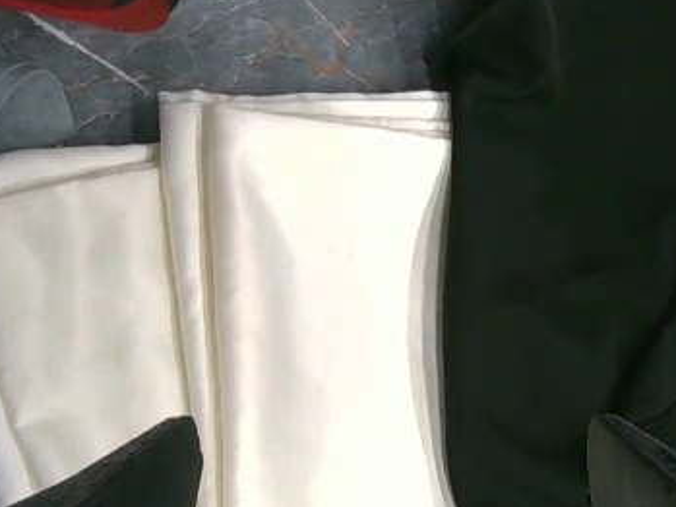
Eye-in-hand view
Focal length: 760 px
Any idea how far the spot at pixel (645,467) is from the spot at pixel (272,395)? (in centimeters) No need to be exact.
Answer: I'd say 20 cm.
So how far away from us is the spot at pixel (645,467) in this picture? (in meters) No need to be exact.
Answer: I'd say 0.11 m.
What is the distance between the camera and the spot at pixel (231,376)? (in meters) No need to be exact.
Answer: It's roughly 0.29 m from the lens.
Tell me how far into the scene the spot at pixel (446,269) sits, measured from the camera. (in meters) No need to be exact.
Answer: About 0.33 m.
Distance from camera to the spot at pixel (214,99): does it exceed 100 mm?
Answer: yes
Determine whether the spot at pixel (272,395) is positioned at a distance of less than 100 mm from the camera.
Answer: no
